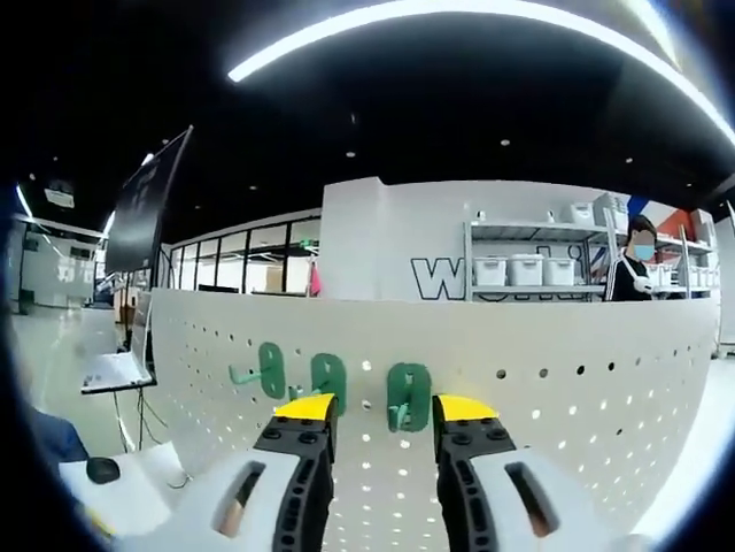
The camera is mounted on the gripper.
1. camera to pixel x=311, y=306 distance pls
0.15 m
2. Is pixel x=407, y=352 more distant from the camera than 0.2 m? Write 1 for yes and 0 for no.
0
3. What's the distance from my viewpoint to pixel x=377, y=197?
2.73 m
4. Which is nearer to us in this shot, pixel x=585, y=231 or pixel x=329, y=182?
pixel x=585, y=231
5. depth of pixel x=391, y=363
0.13 m
6. distance pixel x=391, y=363 and pixel x=585, y=231
2.64 m
7. How far away from the viewer does pixel x=486, y=271 sit?
1.87 m
8. What's the distance between pixel x=486, y=271 and pixel x=377, y=197?
1.54 m
